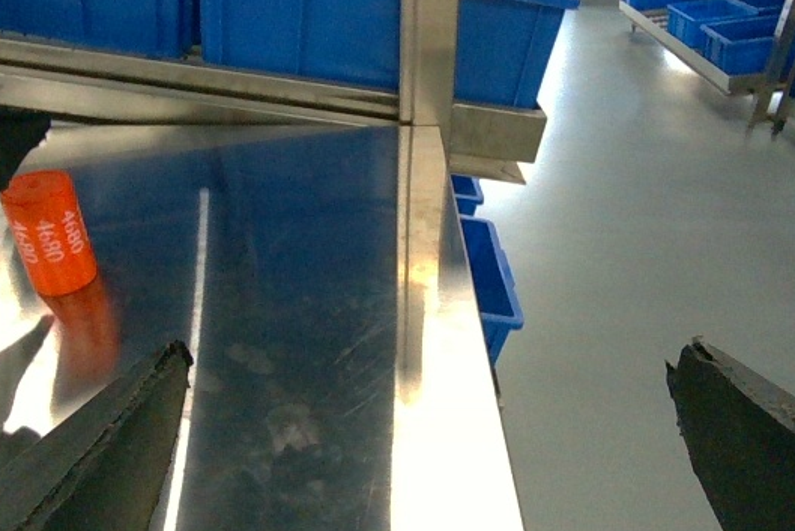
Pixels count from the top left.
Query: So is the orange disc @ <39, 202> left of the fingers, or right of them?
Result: I'd say left.
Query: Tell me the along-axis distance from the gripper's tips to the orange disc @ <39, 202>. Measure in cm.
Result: 28.2 centimeters in the pointing direction.
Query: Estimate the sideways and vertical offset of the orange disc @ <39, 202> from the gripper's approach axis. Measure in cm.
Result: Go 24.0 centimeters left and 12.3 centimeters down.
